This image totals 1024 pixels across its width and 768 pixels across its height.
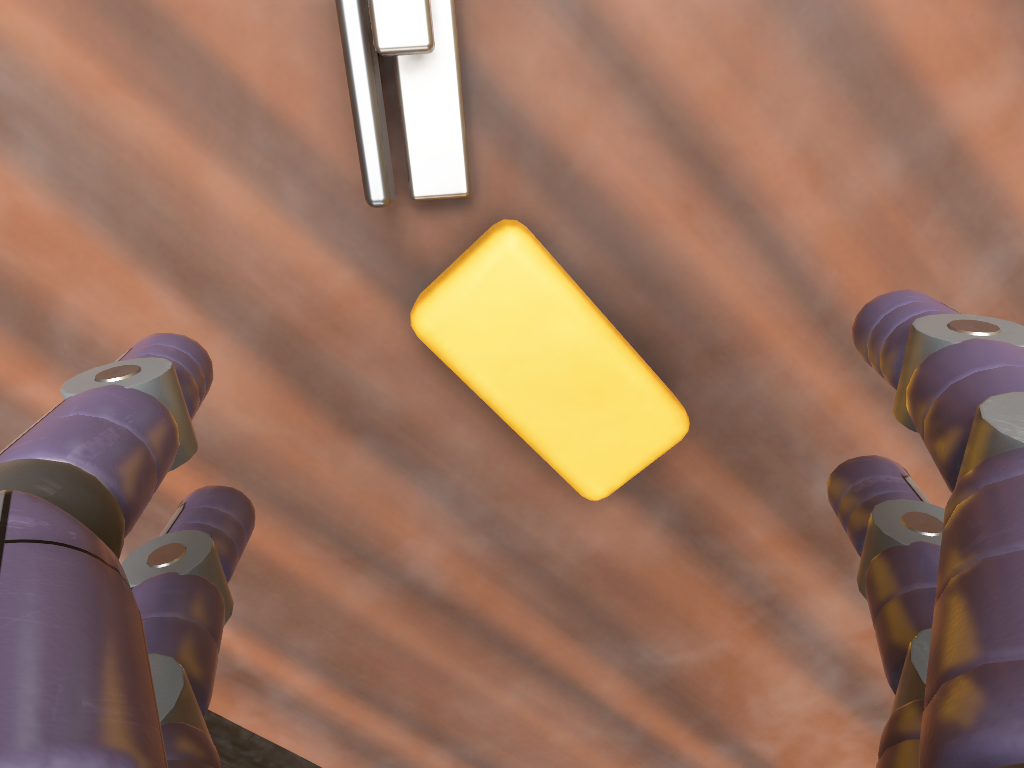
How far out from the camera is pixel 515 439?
23.8cm

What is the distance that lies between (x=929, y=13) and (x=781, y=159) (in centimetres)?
5.9

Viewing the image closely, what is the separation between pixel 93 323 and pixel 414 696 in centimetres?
21.4

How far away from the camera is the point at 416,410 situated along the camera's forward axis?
23.1 centimetres

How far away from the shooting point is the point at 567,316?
0.626ft

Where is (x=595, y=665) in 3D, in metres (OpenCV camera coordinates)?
(0.040, 0.135, 0.286)

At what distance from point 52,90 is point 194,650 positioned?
17.8 cm

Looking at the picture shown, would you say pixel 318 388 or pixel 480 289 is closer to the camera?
pixel 480 289

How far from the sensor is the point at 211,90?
0.613 feet

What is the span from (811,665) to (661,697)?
0.07 meters

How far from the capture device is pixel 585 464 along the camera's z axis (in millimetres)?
212

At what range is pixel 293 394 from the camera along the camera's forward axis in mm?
227

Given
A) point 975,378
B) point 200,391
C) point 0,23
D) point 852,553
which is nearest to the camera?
point 975,378

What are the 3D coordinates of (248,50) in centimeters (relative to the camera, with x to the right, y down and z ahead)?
(-8.1, -10.2, 18.3)

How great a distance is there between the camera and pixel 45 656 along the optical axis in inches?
2.05

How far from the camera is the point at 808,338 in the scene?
0.747 ft

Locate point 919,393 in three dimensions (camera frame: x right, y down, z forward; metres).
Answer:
(0.071, 0.002, 0.105)

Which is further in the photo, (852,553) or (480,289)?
(852,553)

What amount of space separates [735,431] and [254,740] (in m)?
1.55

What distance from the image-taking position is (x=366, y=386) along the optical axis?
0.23 m

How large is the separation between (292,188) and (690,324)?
0.15m

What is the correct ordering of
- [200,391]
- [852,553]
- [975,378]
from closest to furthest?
1. [975,378]
2. [200,391]
3. [852,553]

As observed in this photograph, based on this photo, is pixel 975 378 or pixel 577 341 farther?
pixel 577 341
